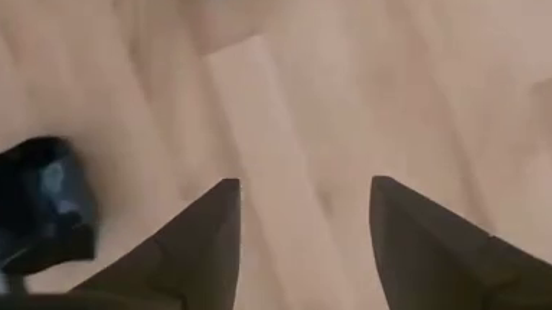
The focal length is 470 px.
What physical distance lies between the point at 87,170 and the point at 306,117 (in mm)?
166

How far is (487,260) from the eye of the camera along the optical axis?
0.069m

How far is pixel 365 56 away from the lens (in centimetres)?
28.6

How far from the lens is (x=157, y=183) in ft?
1.079

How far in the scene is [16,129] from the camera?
346 millimetres

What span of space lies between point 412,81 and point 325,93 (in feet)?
0.177

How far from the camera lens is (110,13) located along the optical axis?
1.033 feet

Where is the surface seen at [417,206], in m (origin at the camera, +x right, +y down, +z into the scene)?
(0.026, 0.010, 0.089)

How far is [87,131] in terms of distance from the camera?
1.094 ft

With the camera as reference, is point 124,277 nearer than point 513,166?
Yes

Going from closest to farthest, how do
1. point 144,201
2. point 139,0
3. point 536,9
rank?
point 536,9, point 139,0, point 144,201

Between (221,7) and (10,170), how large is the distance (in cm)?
18.9

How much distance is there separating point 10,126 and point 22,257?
9.8cm

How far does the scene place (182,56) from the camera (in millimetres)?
309

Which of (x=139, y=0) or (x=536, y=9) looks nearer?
(x=536, y=9)

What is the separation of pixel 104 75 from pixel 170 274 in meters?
0.291

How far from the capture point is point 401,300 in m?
0.090

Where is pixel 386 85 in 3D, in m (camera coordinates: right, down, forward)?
(0.068, -0.043, 0.287)

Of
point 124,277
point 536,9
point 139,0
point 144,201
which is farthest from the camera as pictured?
point 144,201

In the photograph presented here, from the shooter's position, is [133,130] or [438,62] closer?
[438,62]

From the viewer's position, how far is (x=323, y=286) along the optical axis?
0.318 meters

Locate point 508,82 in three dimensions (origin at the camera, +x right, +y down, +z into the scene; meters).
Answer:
(0.136, -0.043, 0.273)

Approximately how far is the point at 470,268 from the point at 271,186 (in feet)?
0.814
